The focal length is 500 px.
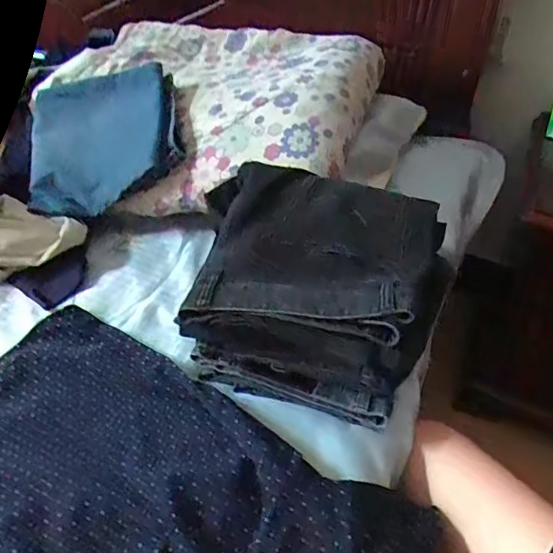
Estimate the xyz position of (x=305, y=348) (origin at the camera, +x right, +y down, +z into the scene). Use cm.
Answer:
(2.8, 7.1, 49.3)

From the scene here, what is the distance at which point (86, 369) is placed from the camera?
1.839ft

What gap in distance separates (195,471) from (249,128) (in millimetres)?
449

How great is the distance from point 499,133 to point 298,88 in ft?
2.174

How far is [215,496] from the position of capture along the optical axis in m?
0.449

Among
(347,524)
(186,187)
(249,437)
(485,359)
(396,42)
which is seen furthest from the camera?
(485,359)

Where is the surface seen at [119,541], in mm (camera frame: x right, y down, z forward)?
(-132, 223, 420)

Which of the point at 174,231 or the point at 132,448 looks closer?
the point at 132,448

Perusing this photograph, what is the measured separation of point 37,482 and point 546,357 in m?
0.849

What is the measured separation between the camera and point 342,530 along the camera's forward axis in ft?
1.359

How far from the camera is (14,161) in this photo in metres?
0.773

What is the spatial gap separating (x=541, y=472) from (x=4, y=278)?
3.699 ft

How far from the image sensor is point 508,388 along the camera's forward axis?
0.990 m

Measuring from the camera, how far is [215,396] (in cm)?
50.7

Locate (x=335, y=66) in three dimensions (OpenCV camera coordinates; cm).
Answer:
(9.0, -32.0, 76.2)

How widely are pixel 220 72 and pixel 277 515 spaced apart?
0.675 meters

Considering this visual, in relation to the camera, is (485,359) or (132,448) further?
(485,359)

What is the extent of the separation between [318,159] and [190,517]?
456mm

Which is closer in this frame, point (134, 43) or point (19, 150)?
point (19, 150)

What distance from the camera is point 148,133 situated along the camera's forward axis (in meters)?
0.718

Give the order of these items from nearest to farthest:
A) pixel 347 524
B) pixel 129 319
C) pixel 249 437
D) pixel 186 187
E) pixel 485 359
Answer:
pixel 347 524 → pixel 249 437 → pixel 129 319 → pixel 186 187 → pixel 485 359

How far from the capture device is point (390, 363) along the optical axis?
48.7cm

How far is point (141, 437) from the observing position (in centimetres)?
49.5
